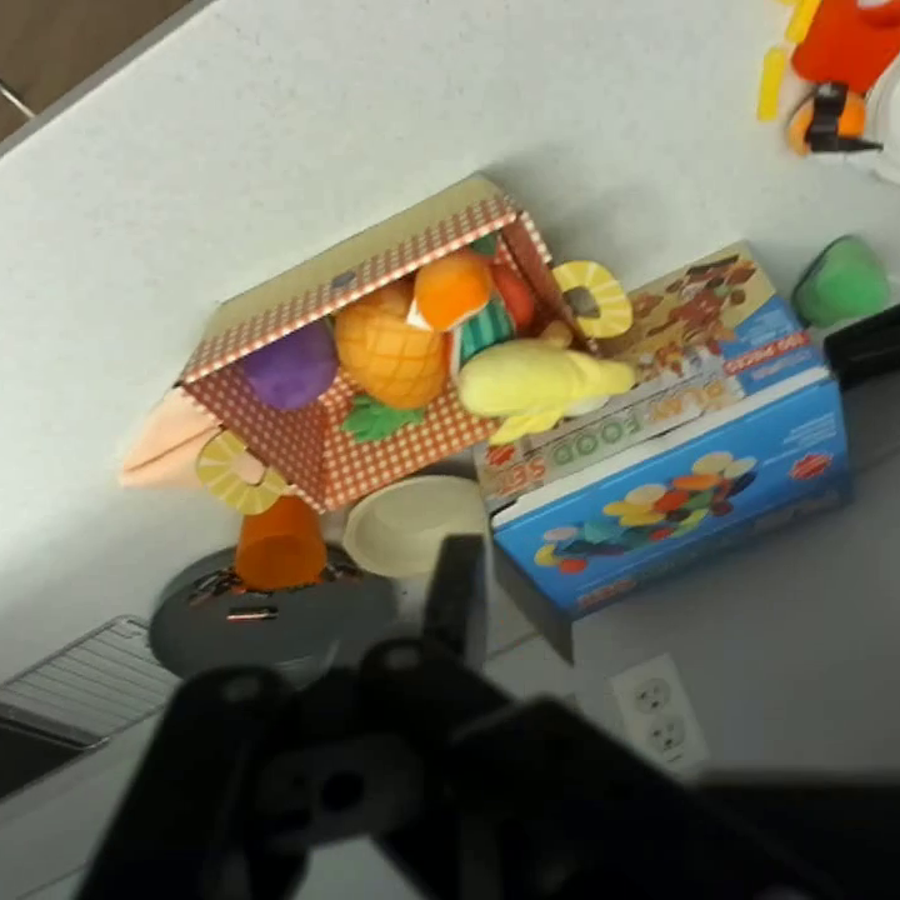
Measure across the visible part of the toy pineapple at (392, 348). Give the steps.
Actual size ≈ 6.4 cm
Opposite edges: (367, 395), (407, 322)
Size in the image = √((407 - 367)² + (395 - 322)²) = 83 px
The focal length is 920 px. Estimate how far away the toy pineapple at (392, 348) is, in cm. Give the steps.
Depth = focal length × actual size / size in the image = 920 × 6.4 / 83 = 70.9 cm
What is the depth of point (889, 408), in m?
0.890
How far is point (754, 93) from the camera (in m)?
0.675
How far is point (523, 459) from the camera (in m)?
0.725
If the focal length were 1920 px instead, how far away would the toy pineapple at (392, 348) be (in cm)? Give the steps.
Depth = focal length × actual size / size in the image = 1920 × 6.4 / 83 = 148.0 cm
